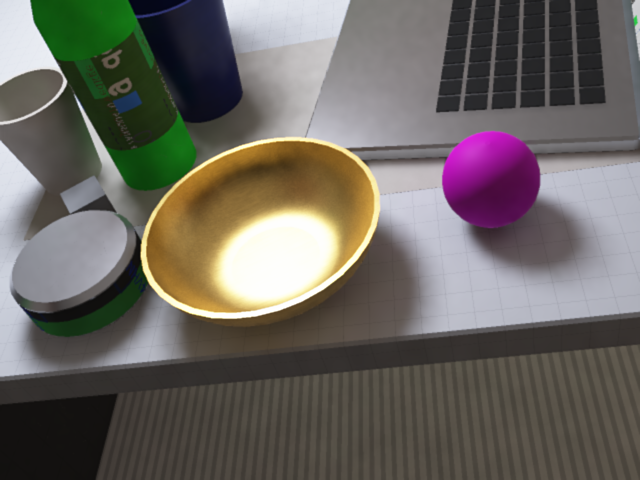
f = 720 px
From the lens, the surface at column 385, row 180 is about 49 cm away.
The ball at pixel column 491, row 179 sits 40 cm from the camera.
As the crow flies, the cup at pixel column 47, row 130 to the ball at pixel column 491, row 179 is 31 cm.
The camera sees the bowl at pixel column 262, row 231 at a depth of 48 cm.
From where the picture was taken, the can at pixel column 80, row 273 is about 44 cm away.
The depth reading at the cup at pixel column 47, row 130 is 51 cm.
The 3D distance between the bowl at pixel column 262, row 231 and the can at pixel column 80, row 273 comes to 12 cm.
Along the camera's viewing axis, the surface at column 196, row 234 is 47 cm out.
